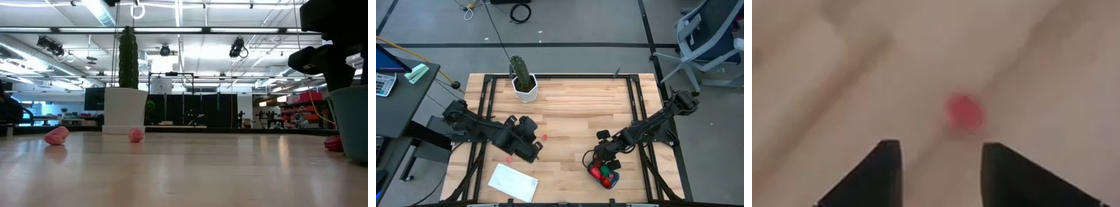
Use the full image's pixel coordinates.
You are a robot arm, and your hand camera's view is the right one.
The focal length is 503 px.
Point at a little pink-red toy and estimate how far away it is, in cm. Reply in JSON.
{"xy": [963, 113], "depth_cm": 35.2}
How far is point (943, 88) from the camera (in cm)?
36.0
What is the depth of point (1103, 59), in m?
0.35
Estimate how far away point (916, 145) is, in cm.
35.3
